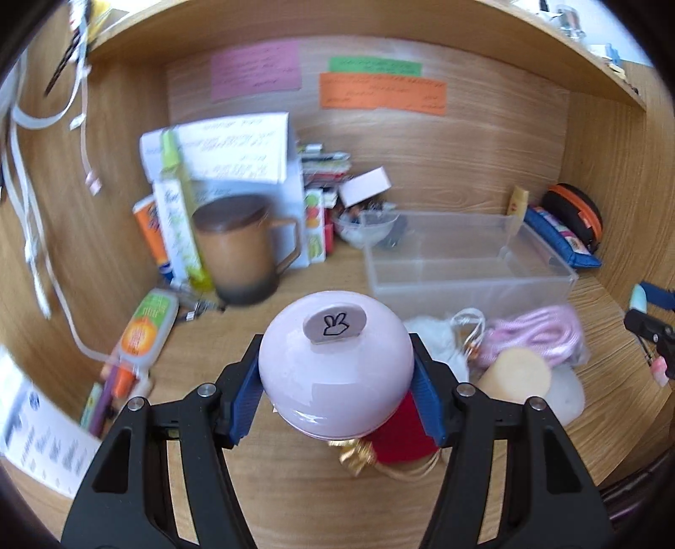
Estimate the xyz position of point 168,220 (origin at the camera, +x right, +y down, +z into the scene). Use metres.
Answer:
(-0.229, -0.072, 0.293)

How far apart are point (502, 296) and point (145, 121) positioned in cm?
52.2

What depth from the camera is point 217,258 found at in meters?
0.258

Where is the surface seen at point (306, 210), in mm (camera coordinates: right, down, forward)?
(-41, -83, 332)

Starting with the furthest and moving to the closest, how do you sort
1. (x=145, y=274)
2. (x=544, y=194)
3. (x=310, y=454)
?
(x=544, y=194) → (x=145, y=274) → (x=310, y=454)

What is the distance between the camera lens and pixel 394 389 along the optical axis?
0.082m

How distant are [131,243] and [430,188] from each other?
488 mm

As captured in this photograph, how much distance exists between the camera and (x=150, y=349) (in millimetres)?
219

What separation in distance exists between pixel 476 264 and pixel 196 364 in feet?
1.315

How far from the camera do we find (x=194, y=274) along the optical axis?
1.015 feet

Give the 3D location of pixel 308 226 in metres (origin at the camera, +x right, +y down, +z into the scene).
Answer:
(-0.040, -0.064, 0.344)

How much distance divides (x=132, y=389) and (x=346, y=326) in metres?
0.256

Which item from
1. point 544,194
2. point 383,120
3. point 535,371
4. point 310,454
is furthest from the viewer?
point 544,194

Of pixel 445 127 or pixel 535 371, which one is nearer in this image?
pixel 535 371

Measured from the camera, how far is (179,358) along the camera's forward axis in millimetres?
235

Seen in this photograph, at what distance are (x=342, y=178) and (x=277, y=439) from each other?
0.301m

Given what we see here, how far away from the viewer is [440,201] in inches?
17.72

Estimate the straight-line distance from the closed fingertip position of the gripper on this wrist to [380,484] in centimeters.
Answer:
12.4

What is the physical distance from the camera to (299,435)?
0.179 metres

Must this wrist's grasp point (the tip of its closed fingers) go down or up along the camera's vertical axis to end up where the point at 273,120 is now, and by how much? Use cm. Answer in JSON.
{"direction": "up", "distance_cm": 18.0}

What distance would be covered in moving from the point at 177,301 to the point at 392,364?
29.6 centimetres

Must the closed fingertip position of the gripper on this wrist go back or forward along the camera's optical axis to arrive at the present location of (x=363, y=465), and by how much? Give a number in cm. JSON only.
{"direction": "forward", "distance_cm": 2.6}

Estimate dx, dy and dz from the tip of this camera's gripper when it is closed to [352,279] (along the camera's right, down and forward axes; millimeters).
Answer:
(19, -27, 214)

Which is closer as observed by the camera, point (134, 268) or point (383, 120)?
point (134, 268)

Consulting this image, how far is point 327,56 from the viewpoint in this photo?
295 millimetres

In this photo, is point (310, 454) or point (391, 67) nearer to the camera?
point (310, 454)

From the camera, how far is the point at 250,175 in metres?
0.246
